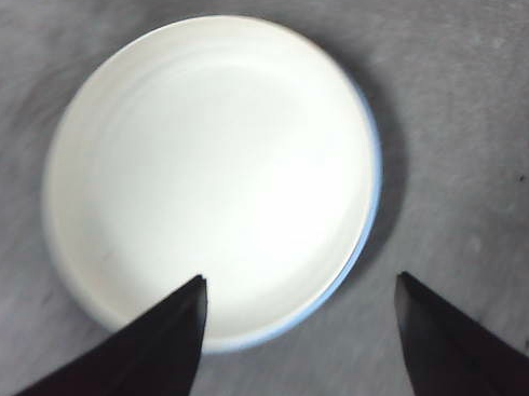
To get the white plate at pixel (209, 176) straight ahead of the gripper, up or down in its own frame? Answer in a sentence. The gripper should go down.
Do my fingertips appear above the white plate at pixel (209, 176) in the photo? No.
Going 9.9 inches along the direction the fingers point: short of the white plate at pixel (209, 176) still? No
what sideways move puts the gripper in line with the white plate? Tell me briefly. Close to 2.3 inches left.
